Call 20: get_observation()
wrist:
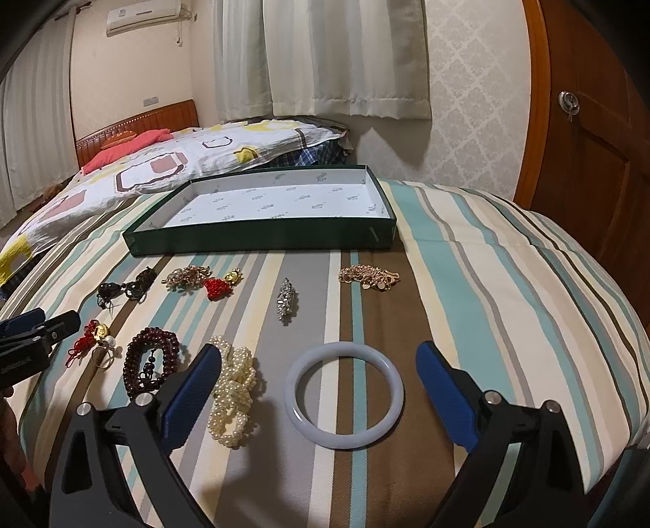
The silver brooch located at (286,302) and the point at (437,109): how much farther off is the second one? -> Something like 42.9 centimetres.
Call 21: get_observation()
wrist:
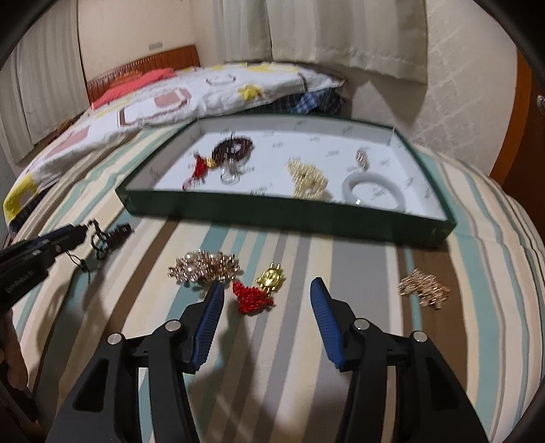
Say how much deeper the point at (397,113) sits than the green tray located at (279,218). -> By about 43.5 centimetres.
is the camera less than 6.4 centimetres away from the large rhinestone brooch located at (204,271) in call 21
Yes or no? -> no
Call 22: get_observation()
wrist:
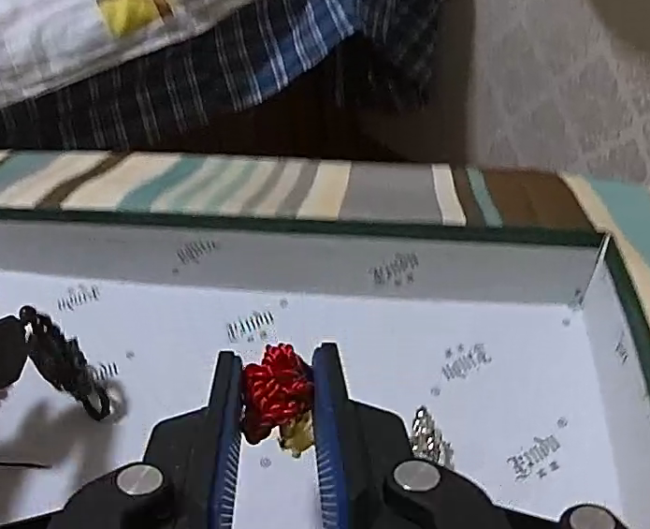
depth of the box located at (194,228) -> Somewhere near 20.2 centimetres.
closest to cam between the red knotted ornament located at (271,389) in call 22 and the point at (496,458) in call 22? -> Going with the red knotted ornament located at (271,389) in call 22.
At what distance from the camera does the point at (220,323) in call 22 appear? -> I'd say 20.5 centimetres.
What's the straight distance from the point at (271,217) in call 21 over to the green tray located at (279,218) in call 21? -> About 0.7 centimetres, straight-line.
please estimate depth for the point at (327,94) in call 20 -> Roughly 78.3 centimetres from the viewpoint.
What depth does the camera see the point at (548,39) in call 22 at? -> Close to 69.4 centimetres.
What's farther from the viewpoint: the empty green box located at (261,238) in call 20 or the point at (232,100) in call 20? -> That would be the point at (232,100) in call 20.
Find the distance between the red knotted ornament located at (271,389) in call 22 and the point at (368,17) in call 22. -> Approximately 62.7 centimetres.
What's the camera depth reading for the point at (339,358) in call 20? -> Looks like 15.4 centimetres.
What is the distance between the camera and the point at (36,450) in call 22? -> Estimated at 16.4 centimetres.
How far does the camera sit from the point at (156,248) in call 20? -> It's 25.6 centimetres away.
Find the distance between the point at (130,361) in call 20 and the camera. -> About 13.9 centimetres from the camera.
